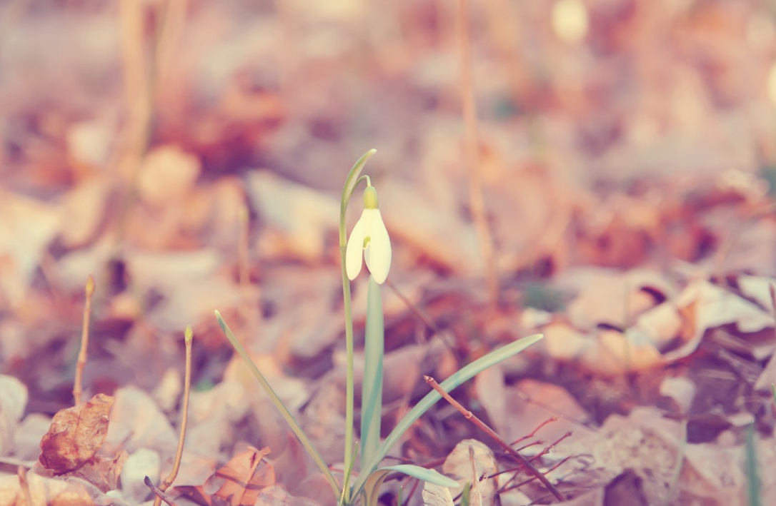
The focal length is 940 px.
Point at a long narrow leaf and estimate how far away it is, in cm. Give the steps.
Position in the image: (371, 375)
Opposite edges: (369, 460), (373, 277)
Span in the image = √((373 - 369)² + (460 - 277)²) = 183 px
Real span ≈ 6.9 cm
Depth = focal length × real span / span in the image = 940 × 6.9 / 183 = 35.4 cm
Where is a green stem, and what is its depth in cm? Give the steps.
Position in the image: (349, 314)
Opposite edges: (346, 503), (364, 153)
Span in the image = √((364 - 346)² + (503 - 153)²) = 350 px
Real span ≈ 12.3 cm
Depth = focal length × real span / span in the image = 940 × 12.3 / 350 = 33.0 cm
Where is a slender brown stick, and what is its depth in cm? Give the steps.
Position in the image: (494, 437)
Opposite edges: (424, 376), (564, 498)
Span in the image = √((564 - 424)² + (498 - 376)²) = 186 px
Real span ≈ 6.5 cm
Depth = focal length × real span / span in the image = 940 × 6.5 / 186 = 32.8 cm
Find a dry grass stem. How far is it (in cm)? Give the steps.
Position in the image: (183, 420)
Opposite edges: (168, 502), (189, 325)
Span in the image = √((189 - 168)² + (502 - 325)²) = 178 px
Real span ≈ 6.2 cm
Depth = focal length × real span / span in the image = 940 × 6.2 / 178 = 32.7 cm
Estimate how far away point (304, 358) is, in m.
0.452
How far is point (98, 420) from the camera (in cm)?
33.8
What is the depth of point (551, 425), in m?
0.377
